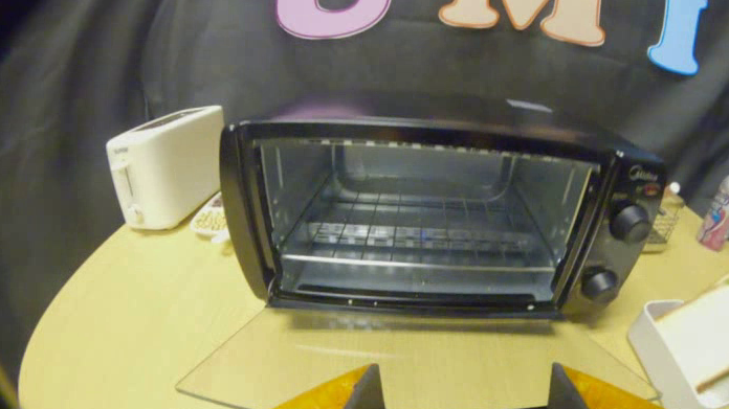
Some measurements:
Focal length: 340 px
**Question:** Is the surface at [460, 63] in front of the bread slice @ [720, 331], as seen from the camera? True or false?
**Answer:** False.

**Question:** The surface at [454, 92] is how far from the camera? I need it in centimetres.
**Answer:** About 68.1 cm from the camera.

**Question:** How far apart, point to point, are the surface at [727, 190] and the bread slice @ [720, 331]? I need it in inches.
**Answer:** About 16.3 in.

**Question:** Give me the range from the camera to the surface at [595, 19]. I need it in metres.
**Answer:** Roughly 0.519 m.

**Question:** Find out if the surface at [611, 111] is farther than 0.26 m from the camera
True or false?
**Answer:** True.

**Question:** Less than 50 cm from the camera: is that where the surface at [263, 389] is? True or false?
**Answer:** True.

